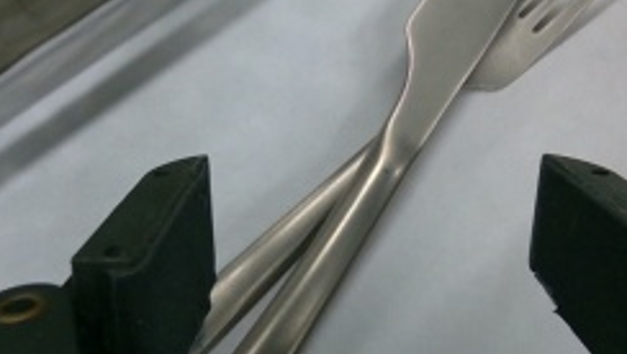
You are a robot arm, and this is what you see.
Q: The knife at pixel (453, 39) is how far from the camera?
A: 14.1 centimetres
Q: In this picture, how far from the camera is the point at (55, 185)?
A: 14.4 centimetres
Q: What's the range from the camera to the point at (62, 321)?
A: 6.3 centimetres
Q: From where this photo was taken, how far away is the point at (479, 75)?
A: 15.4 centimetres
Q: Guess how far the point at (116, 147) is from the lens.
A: 14.7 centimetres
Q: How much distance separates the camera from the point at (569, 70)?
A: 15.7 centimetres
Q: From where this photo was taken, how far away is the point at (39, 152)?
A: 14.5 centimetres
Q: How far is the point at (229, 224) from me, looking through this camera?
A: 14.5 centimetres
